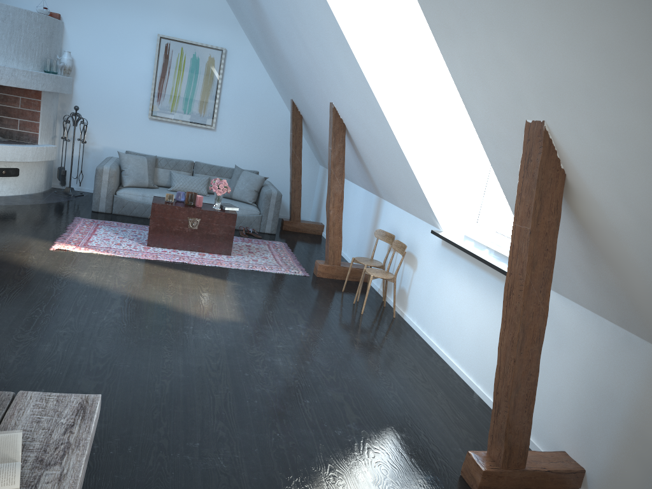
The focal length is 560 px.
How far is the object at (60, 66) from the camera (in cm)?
758.6
